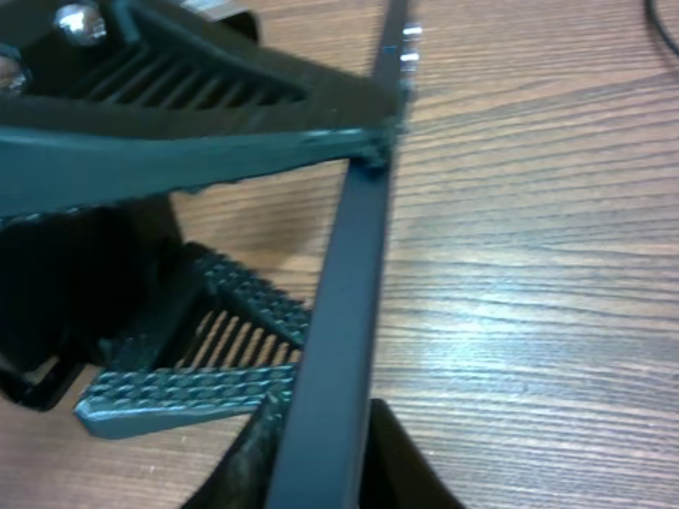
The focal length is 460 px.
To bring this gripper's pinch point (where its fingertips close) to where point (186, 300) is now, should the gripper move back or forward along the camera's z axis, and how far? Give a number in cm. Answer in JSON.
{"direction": "forward", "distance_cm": 5.9}

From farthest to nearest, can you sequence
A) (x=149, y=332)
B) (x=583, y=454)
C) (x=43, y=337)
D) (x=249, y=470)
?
(x=583, y=454), (x=149, y=332), (x=43, y=337), (x=249, y=470)

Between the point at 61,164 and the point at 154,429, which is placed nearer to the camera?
the point at 61,164

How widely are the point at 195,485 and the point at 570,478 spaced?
20.1 centimetres

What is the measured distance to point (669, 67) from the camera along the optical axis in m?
0.296

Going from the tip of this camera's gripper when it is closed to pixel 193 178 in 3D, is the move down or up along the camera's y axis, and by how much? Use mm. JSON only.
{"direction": "up", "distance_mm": 46}

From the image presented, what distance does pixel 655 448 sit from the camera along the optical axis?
22.8cm

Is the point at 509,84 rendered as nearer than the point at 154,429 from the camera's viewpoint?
No

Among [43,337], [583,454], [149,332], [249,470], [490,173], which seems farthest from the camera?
[490,173]

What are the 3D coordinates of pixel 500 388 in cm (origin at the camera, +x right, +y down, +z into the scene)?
(8.7, 7.3, 25.0)

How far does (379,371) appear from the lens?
0.264 meters

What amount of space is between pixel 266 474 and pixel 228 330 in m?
0.092

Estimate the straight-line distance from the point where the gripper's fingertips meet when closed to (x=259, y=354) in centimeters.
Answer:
5.3

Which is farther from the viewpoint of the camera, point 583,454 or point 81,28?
point 583,454

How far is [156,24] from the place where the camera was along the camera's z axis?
0.265ft

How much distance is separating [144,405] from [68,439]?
20.5 cm

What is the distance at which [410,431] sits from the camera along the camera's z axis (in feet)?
0.821

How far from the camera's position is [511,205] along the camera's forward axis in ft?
0.930

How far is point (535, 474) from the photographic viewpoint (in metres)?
0.233

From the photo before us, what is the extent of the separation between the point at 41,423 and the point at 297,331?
0.794ft

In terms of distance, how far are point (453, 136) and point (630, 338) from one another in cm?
15.9

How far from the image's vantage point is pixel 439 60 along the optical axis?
1.082ft

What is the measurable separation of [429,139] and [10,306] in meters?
0.263

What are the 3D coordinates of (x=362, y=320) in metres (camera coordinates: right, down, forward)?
(0.003, 0.009, 0.062)

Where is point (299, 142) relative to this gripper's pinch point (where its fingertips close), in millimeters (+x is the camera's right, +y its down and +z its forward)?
(-4, -51, -29)

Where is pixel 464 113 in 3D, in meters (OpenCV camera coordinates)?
(0.085, -0.095, 0.311)

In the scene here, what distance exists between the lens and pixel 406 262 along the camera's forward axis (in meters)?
0.283
